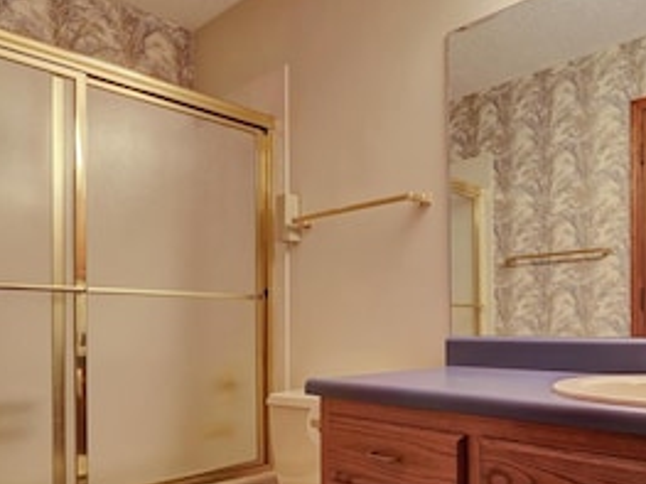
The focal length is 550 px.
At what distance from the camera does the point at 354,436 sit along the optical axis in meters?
1.13

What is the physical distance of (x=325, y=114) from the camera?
2237 mm

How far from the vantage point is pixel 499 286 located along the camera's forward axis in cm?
148

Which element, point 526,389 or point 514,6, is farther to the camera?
point 514,6

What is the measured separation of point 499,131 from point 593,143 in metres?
0.30

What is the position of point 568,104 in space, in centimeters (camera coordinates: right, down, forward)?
(66, -36, 139)

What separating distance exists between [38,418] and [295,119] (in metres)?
1.41

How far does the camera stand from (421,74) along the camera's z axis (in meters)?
1.85

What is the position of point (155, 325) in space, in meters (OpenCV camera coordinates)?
(-0.59, 0.35, 2.29)

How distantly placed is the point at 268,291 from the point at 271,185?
1.45 feet

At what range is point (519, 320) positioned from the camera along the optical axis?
1.42 metres

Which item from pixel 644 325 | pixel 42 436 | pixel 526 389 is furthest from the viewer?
pixel 42 436

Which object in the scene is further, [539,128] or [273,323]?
[273,323]

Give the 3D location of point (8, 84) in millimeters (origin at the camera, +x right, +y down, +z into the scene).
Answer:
(-928, -455, 2158)

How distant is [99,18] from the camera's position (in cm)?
275

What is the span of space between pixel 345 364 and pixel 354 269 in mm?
355

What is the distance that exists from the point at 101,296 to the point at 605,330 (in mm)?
1746

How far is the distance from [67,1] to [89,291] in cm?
123

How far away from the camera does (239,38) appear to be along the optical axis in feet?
8.91

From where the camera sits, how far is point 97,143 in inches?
89.3

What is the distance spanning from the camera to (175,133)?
95.4 inches

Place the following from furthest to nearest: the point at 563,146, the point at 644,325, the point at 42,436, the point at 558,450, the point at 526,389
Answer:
the point at 42,436
the point at 563,146
the point at 644,325
the point at 526,389
the point at 558,450

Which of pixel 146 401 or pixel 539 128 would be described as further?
pixel 146 401
